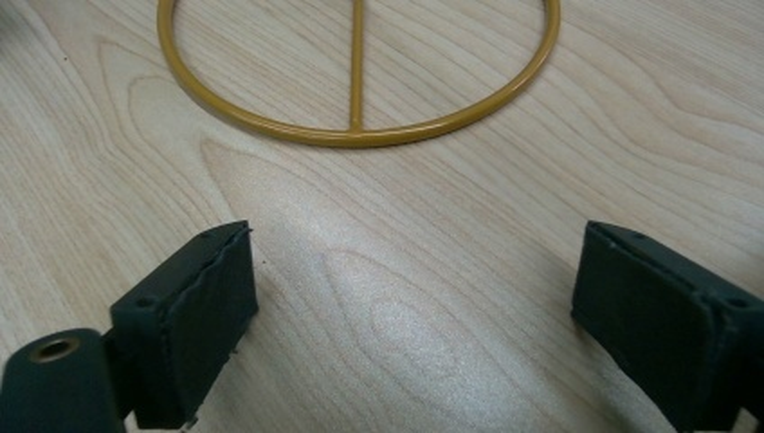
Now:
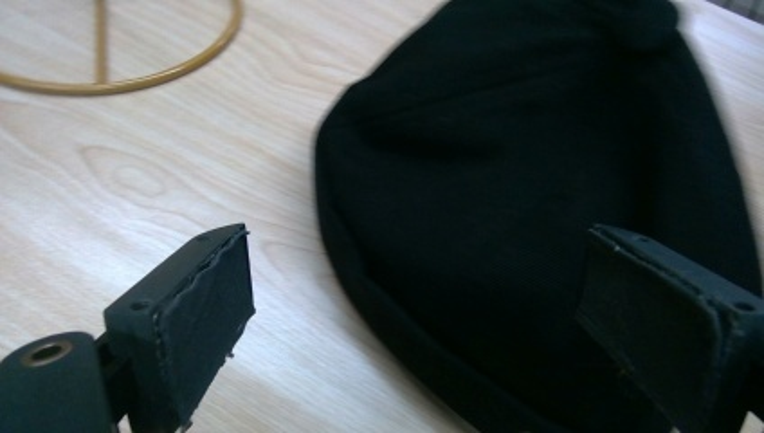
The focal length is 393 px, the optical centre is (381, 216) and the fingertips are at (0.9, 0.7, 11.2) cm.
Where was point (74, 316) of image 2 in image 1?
out of view
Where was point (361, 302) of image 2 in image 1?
out of view
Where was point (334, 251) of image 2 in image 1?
out of view
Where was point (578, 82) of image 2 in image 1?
out of view
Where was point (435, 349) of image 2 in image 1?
out of view
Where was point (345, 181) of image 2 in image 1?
out of view
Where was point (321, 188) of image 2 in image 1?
out of view
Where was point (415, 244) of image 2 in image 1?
out of view
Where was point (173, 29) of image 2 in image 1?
[457, 38]
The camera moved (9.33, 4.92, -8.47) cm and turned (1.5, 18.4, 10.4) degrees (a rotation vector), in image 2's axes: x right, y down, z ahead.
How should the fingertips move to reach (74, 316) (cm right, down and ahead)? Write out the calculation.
In image 1: out of view, so can't triangulate
Depth by eye ≈ 14.5 cm
Right of the camera = (x - centre x) × depth / focal length = (74 - 381) × 14.5 / 393 = -11.3 cm
Down from the camera = (y - centre y) × depth / focal length = (316 - 216) × 14.5 / 393 = 3.7 cm
Offset = (right, down, depth) - fingertips = (-11.3, 3.7, 14.5) - (0.9, 0.7, 11.2) = (-12.2, 3.0, 3.3) cm
Between the fingers? no
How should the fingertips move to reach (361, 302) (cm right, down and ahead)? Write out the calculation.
In image 1: out of view, so can't triangulate
Depth by eye ≈ 16.0 cm
Right of the camera = (x - centre x) × depth / focal length = (361 - 381) × 16.0 / 393 = -0.8 cm
Down from the camera = (y - centre y) × depth / focal length = (302 - 216) × 16.0 / 393 = 3.5 cm
Offset = (right, down, depth) - fingertips = (-0.8, 3.5, 16.0) - (0.9, 0.7, 11.2) = (-1.7, 2.8, 4.8) cm
Between the fingers? no
